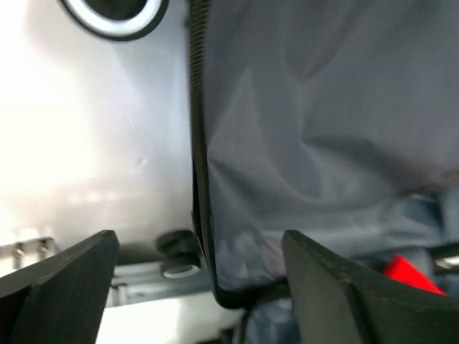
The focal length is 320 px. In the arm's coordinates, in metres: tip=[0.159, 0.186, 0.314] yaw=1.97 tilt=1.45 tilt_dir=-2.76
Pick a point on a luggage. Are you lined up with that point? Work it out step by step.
Luggage: at (331, 115)
Where the gripper would land, going straight down: (157, 340)
Gap right in the picture ~ 0.111 m
Gap up in the picture ~ 0.129 m
Picture right, in the arm's axes = (cos(yaw), sin(yaw)) = (cos(1.97), sin(1.97)) = (-0.389, 0.921)
Picture up, in the arm's axes = (-sin(yaw), cos(yaw)) = (-0.921, -0.389)
Move = gap right * picture right + gap up * picture up = 0.111 * (-0.389, 0.921) + 0.129 * (-0.921, -0.389) = (-0.162, 0.052) m
Goal = tip + move = (0.159, 0.186) + (-0.162, 0.052) = (-0.003, 0.238) m
Distance to move = sqrt((-0.162)**2 + 0.052**2) = 0.170 m
Lined up (within 0.02 m)? 0.170 >= 0.02, so no
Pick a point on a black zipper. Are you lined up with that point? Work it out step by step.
Black zipper: at (276, 292)
Where the gripper would land, going straight down: (157, 340)
Gap right in the picture ~ 0.123 m
Gap up in the picture ~ 0.037 m
Picture right, in the arm's axes = (cos(yaw), sin(yaw)) = (cos(1.97), sin(1.97)) = (-0.389, 0.921)
Picture up, in the arm's axes = (-sin(yaw), cos(yaw)) = (-0.921, -0.389)
Move = gap right * picture right + gap up * picture up = 0.123 * (-0.389, 0.921) + 0.037 * (-0.921, -0.389) = (-0.082, 0.099) m
Goal = tip + move = (0.159, 0.186) + (-0.082, 0.099) = (0.077, 0.285) m
Distance to move = sqrt((-0.082)**2 + 0.099**2) = 0.129 m
Lined up (within 0.02 m)? 0.129 >= 0.02, so no
